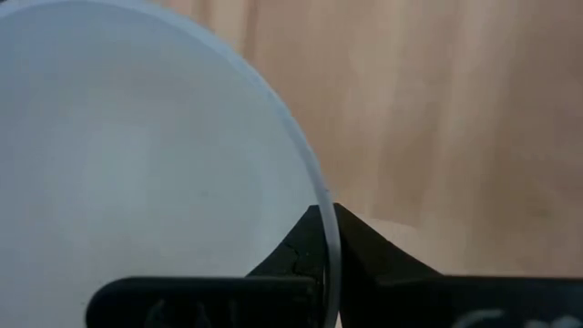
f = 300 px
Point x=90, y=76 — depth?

108 mm

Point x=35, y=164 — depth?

120 mm

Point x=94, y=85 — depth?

110 mm

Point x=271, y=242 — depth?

119 mm

